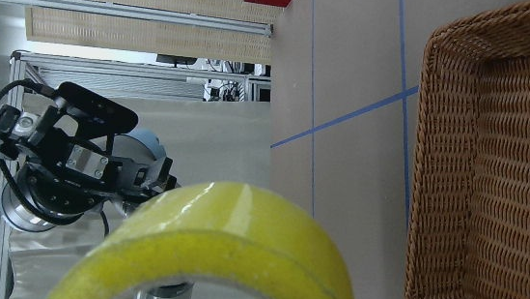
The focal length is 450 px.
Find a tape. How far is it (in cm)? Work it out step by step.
Position in the image: (235, 234)
Opposite edges: (68, 274), (347, 274)
Size in the image = 347 − 68 = 279 px
True size ≈ 7.0 cm
Depth = focal length × true size ÷ size in the image = 450 × 7.0 ÷ 279 = 11.3 cm
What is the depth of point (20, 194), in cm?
41.0
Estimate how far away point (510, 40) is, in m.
0.43
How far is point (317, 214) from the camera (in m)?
1.00
